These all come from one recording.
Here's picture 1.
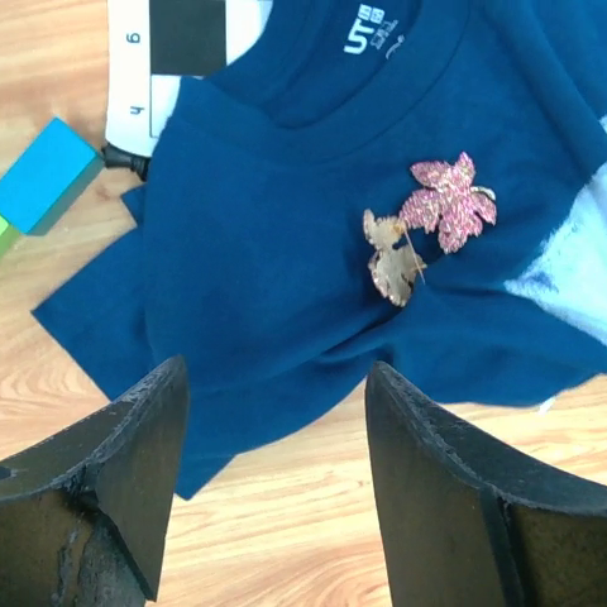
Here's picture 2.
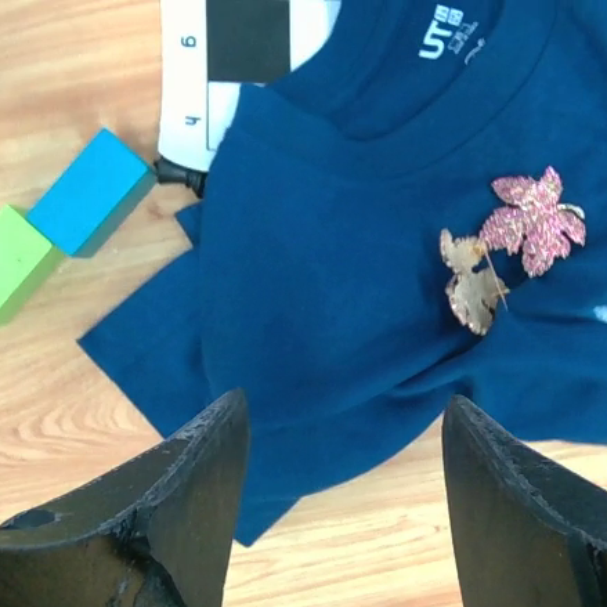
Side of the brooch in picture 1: right.
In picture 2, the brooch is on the right.
